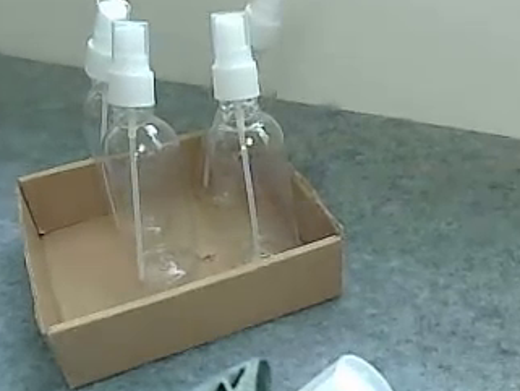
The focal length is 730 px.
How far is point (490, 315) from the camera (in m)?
0.386
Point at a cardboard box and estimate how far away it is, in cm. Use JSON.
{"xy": [102, 325], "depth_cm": 34.5}
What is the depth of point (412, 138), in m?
0.534
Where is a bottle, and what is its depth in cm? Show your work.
Position in the image: (141, 159)
Opposite edges: (102, 164), (178, 145)
Size in the image = sqrt((178 - 102)^2 + (164 - 145)^2) = 78 px
Actual size ≈ 4.1 cm
Depth = focal length * actual size / size in the image = 730 * 4.1 / 78 = 38.4 cm
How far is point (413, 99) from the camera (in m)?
0.543
